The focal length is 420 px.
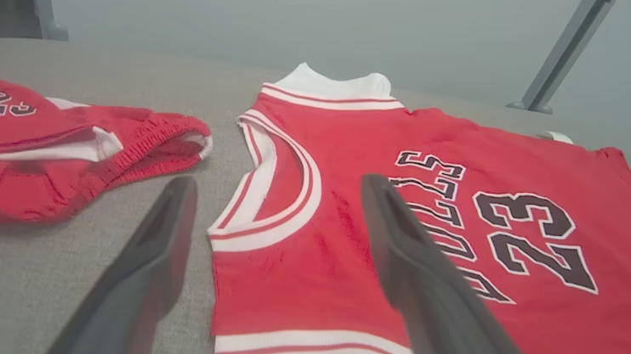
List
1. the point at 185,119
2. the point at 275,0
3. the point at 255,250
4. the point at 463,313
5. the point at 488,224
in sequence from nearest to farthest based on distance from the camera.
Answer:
the point at 463,313, the point at 255,250, the point at 185,119, the point at 488,224, the point at 275,0

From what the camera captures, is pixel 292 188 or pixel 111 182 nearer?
pixel 111 182

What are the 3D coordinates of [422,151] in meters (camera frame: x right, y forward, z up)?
(0.102, 0.407, 0.024)

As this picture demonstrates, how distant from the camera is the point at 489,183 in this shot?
399mm

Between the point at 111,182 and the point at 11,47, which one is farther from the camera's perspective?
the point at 11,47

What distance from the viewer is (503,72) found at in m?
0.887

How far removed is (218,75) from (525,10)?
637mm

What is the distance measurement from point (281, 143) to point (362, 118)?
10.3 centimetres

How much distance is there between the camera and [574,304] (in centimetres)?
31.6

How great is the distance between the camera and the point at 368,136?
41.4 centimetres

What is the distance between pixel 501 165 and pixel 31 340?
406mm

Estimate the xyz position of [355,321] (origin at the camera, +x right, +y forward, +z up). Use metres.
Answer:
(0.024, 0.254, -0.086)

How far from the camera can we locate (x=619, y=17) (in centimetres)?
82.1

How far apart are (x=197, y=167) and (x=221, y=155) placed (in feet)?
0.087

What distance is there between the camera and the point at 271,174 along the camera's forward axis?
336 mm

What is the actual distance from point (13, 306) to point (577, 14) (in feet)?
3.211

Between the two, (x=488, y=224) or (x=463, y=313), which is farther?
(x=488, y=224)

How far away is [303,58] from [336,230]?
58.8 cm

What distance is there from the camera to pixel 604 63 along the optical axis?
2.910ft

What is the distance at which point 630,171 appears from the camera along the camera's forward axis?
485mm

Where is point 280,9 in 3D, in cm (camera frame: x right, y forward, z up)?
(-6.5, 76.6, 31.2)

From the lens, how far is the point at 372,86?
494 millimetres

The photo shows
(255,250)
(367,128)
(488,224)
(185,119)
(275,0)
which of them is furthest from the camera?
(275,0)
